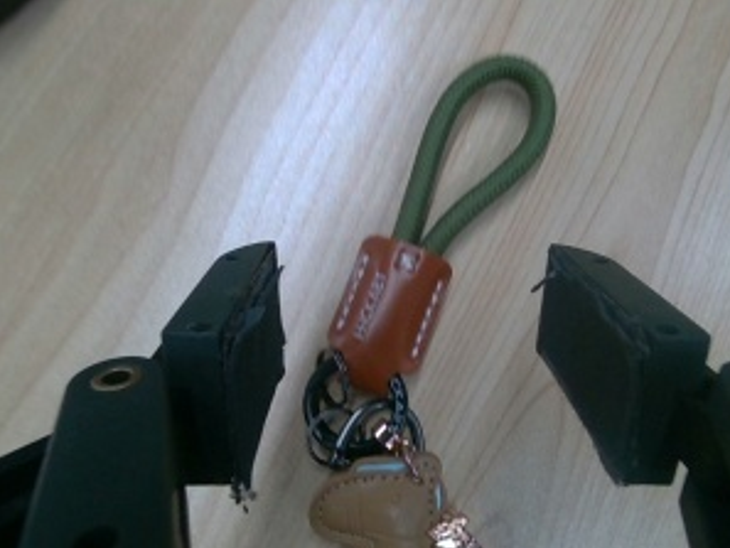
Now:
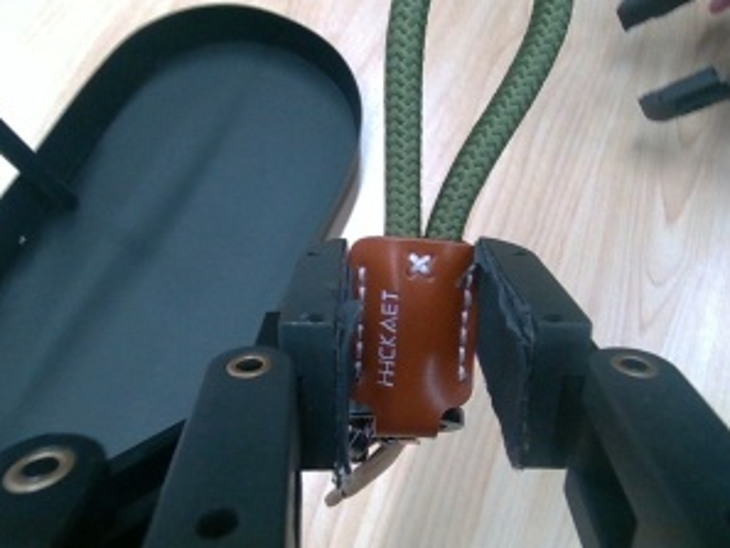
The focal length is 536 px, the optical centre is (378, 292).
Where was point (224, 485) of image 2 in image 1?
on the gripper
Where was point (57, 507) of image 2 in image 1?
on the gripper
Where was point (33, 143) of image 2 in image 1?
out of view
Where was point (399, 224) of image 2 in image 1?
moved
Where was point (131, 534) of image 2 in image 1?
on the gripper
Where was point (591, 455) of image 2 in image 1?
on the gripper
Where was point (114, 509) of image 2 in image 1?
on the gripper
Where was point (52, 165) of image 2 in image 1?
out of view
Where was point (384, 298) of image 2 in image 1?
moved
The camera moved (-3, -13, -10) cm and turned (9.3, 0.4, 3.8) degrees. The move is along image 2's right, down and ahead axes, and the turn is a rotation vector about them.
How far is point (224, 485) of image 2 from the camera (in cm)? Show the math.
In image 1: it moves with the camera, so can't triangulate
Estimated depth ≈ 5.5 cm
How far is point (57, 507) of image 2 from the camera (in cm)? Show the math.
In image 1: it moves with the camera, so can't triangulate
Estimated depth ≈ 5.4 cm
